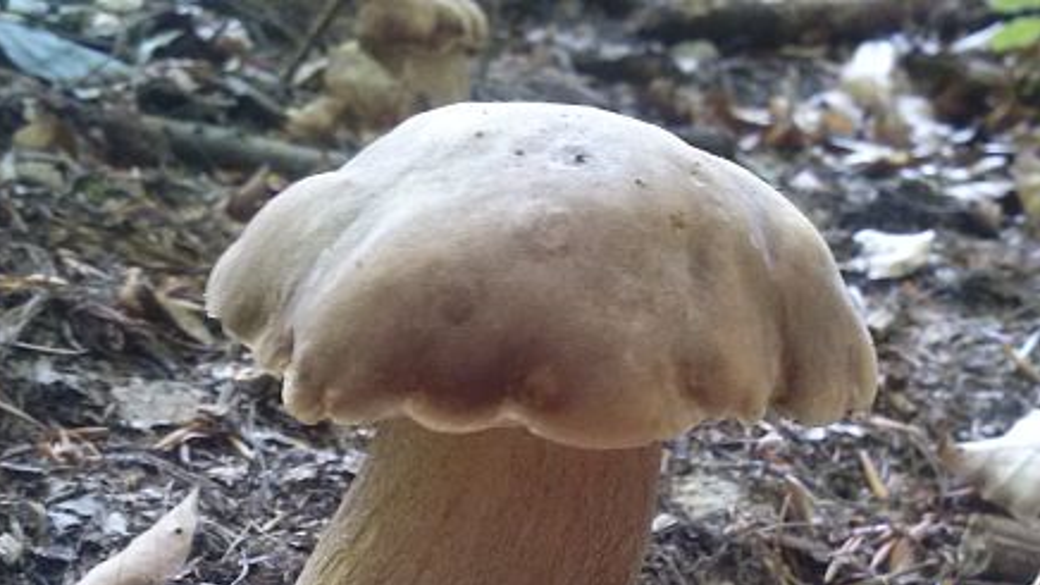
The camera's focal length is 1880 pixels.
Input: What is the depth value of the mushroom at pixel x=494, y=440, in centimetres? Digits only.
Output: 28.2
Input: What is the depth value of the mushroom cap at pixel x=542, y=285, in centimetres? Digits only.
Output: 25.4
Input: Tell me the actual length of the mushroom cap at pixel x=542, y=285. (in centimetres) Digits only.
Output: 8.9
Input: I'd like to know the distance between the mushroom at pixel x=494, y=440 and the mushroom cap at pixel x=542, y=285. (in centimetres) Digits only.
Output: 3.5
